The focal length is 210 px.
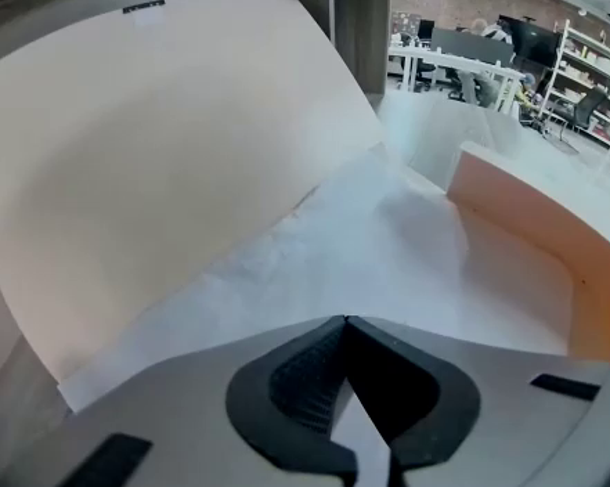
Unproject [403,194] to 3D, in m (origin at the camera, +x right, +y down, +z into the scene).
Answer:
(0.078, -0.038, 0.150)

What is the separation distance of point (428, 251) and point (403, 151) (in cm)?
15.4

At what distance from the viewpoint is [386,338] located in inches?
3.21

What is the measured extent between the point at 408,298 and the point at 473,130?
317mm

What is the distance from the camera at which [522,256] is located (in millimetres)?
98

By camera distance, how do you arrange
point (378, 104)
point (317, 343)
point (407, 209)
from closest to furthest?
point (317, 343) → point (407, 209) → point (378, 104)

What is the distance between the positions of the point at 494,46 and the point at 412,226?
255.2cm

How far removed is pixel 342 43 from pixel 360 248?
0.499 meters

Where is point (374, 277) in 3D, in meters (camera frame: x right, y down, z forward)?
(0.040, 0.020, 0.116)

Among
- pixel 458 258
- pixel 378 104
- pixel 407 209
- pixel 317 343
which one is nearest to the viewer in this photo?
pixel 317 343

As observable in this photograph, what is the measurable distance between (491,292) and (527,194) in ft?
0.211

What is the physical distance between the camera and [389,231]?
5.23 inches

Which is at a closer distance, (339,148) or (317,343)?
(317,343)

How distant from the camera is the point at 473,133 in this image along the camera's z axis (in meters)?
0.227

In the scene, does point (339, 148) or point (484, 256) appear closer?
point (484, 256)

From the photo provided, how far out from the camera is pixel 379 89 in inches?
14.05

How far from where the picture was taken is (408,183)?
157 mm

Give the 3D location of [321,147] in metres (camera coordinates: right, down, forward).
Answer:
(0.011, -0.074, 0.151)

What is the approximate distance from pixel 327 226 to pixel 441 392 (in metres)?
0.113

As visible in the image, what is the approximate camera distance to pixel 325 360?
93 mm

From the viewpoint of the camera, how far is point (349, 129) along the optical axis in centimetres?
16.2

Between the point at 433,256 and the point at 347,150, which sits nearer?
the point at 433,256

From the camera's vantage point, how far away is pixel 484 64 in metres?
1.054
